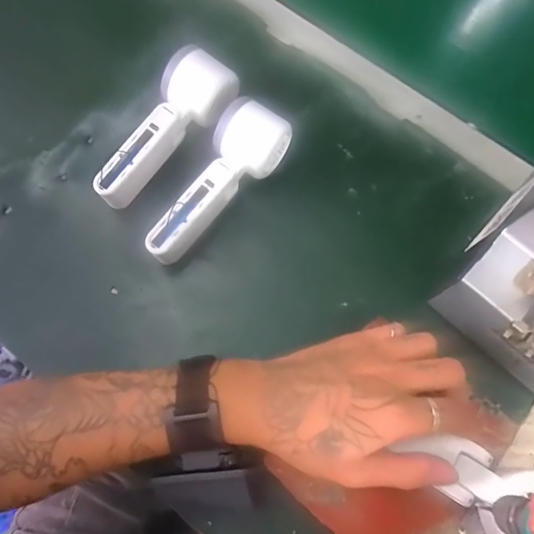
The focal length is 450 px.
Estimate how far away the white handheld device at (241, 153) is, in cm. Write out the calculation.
Edges: (267, 108), (169, 264)
Physical span ≈ 16.4 cm
Span in the image = √((267 − 169)² + (264 − 108)²) = 184 px
Distance from the camera = focal length × physical span / span in the image = 450 × 16.4 / 184 = 40.1 cm
